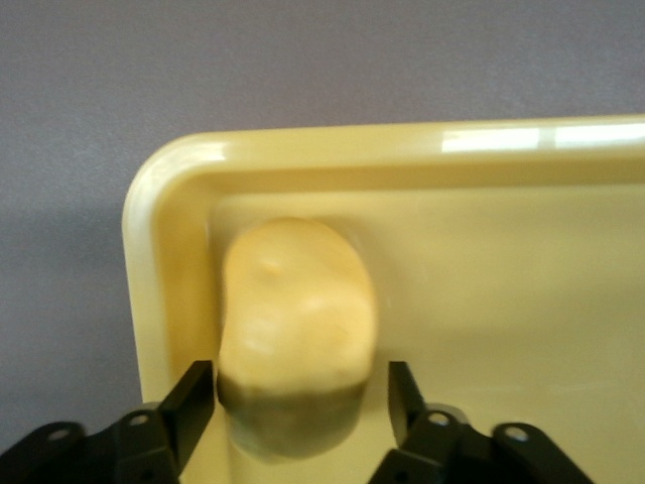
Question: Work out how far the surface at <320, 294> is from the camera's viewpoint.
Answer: About 14.1 centimetres from the camera.

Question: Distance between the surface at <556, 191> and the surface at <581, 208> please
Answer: Looks like 1.3 centimetres.

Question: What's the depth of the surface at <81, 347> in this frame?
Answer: About 19.7 centimetres from the camera.

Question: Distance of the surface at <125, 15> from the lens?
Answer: It's about 17.2 centimetres away.

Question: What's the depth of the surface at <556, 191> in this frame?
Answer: 17.6 centimetres.

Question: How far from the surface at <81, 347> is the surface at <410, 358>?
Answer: It's about 16.6 centimetres.

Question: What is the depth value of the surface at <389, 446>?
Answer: 19.8 centimetres, roughly.

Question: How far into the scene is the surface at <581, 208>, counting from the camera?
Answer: It's about 17.6 centimetres away.

